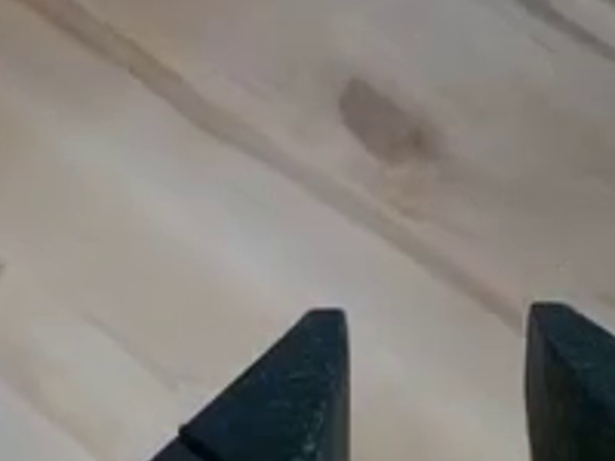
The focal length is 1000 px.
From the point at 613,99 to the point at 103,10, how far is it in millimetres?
167

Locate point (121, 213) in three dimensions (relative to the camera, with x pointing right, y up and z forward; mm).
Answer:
(-63, 6, 340)

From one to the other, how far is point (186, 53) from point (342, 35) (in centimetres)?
5.4

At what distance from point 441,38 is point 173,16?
0.089m

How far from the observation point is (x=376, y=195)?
309mm

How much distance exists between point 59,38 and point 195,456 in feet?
0.945

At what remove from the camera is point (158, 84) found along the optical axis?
1.076 feet

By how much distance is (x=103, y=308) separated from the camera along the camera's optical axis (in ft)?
1.142

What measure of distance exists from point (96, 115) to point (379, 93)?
9.9 centimetres

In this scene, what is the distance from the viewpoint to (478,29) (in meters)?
0.290

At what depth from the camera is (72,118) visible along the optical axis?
0.341 m

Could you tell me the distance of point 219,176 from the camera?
0.326 metres

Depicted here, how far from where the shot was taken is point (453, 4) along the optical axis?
0.292 meters

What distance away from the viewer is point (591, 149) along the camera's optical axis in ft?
0.935

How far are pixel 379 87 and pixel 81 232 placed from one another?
0.117m

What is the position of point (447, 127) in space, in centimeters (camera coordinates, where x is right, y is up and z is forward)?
(4.2, 3.1, 29.8)

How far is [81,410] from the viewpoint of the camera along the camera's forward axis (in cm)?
35.7

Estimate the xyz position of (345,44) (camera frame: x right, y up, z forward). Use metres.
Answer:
(0.012, 0.058, 0.305)
